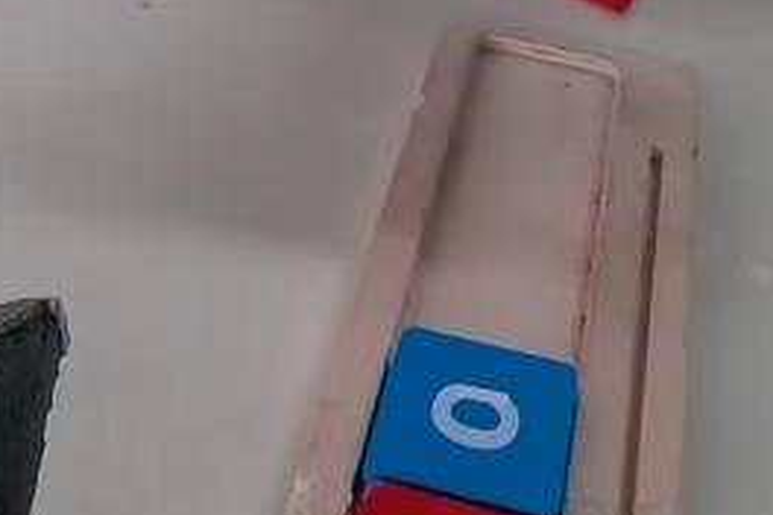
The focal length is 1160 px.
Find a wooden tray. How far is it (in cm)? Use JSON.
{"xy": [534, 232], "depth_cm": 22.3}
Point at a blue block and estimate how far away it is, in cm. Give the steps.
Pixel: (475, 422)
Edges: (378, 403), (573, 442)
Size in the image = √((573 − 378)² + (442 − 403)²) = 199 px
Actual size ≈ 3.2 cm
Distance = focal length × actual size / size in the image = 1160 × 3.2 / 199 = 18.7 cm
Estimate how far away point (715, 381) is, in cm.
20.6
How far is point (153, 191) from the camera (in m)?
0.225
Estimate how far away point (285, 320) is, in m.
0.208
